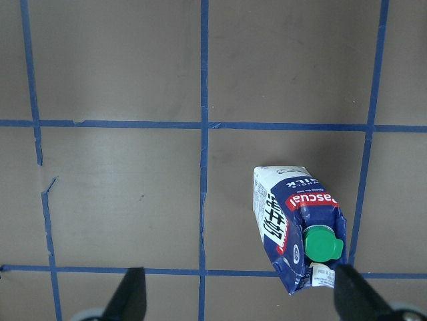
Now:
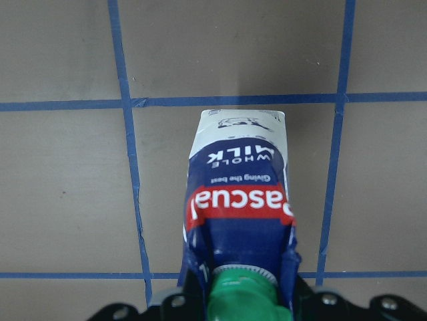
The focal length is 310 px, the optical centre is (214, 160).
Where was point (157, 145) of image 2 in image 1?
[225, 159]
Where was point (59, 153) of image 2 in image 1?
[144, 163]
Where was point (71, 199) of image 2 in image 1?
[148, 202]
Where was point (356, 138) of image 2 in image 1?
[381, 159]
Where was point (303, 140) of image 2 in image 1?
[340, 159]
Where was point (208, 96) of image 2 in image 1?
[269, 122]
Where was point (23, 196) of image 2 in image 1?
[107, 198]
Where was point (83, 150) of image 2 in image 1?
[164, 161]
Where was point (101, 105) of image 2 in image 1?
[184, 126]
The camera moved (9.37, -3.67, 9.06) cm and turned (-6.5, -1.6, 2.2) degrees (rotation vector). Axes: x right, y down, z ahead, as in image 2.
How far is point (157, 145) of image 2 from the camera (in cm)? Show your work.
In image 1: (225, 159)
Lens distortion: small
Corrected for the turn = (225, 159) rotated by (6.5, 1.6, -2.2) degrees = (233, 123)
Parallax in x = 233 − 157 = 76 px
Pixels from centre = 233 − 214 = 19 px
Depth = (focal length × move right − pixels from centre × move ahead) ÷ parallax = (310 × 9.37 − 19 × 9.06) ÷ 76 = (2904.7 − 172.14) ÷ 76 = 2732.56 ÷ 76 = 36.0 cm
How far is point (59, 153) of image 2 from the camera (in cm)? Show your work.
In image 1: (144, 163)
Lens distortion: small
Corrected for the turn = (144, 163) rotated by (6.5, 1.6, -2.2) degrees = (152, 130)
Parallax in x = 152 − 59 = 93 px
Pixels from centre = 152 − 214 = -62 px
Depth = (focal length × move right − pixels from centre × move ahead) ÷ parallax = (310 × 9.37 − (-62) × 9.06) ÷ 93 = (2904.7 − (-561.72)) ÷ 93 = 3466.42 ÷ 93 = 37.3 cm
